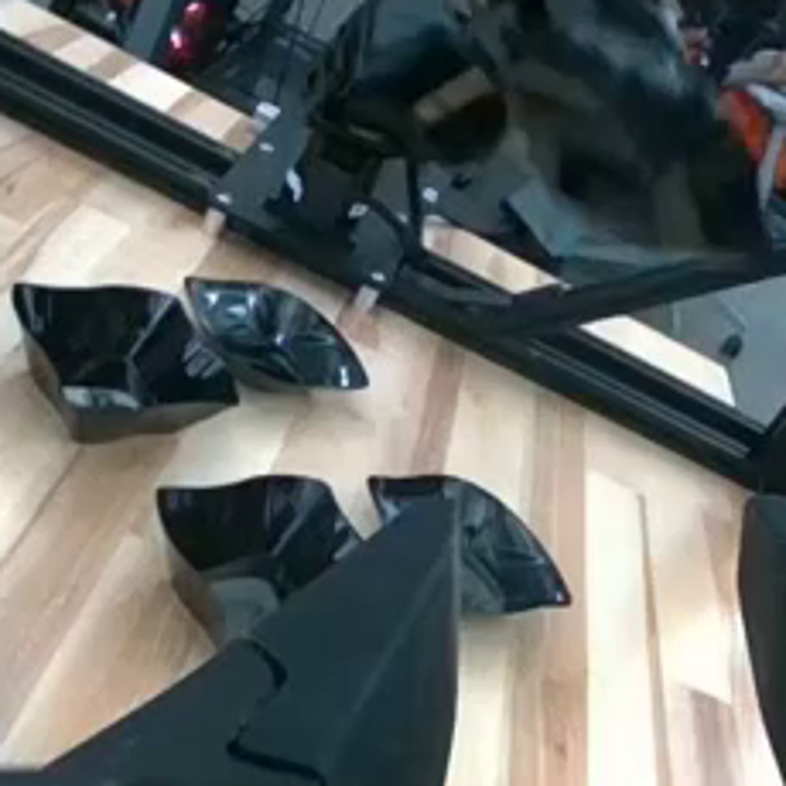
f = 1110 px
Not the length, the width: how wide is the black plate at (131, 374)?

Just about 79 millimetres.

Give me the depth of the black plate at (131, 374).

528 millimetres.

